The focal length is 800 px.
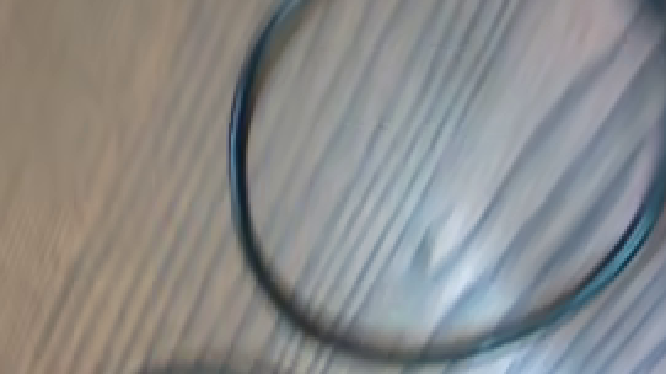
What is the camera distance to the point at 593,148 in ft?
0.783

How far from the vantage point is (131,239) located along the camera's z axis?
0.990 ft

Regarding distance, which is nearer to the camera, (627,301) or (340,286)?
(627,301)

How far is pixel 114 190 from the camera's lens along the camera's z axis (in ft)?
1.000

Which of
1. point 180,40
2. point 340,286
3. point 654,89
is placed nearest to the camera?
point 654,89

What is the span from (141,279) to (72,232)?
0.039m

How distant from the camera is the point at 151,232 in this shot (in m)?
0.298

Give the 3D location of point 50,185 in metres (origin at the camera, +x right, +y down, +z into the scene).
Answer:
(-0.118, 0.000, 0.319)

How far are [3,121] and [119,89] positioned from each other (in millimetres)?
66

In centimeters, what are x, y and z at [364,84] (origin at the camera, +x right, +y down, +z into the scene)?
(0.9, -3.3, 26.5)

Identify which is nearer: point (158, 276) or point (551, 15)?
point (551, 15)

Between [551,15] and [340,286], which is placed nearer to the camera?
[551,15]

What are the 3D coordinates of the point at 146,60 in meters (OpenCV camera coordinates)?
(-0.072, -0.048, 0.298)

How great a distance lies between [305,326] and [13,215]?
0.470ft

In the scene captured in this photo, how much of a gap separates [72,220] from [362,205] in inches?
4.90

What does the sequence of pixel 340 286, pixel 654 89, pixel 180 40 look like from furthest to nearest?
pixel 180 40 > pixel 340 286 > pixel 654 89

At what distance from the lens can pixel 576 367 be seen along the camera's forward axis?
9.51 inches

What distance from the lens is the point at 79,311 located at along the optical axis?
12.31 inches

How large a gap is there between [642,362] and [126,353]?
0.572ft

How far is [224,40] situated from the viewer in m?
0.285

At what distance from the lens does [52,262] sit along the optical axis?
31.9cm

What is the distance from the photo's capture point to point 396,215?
26.1 cm

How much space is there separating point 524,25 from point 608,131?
0.037m
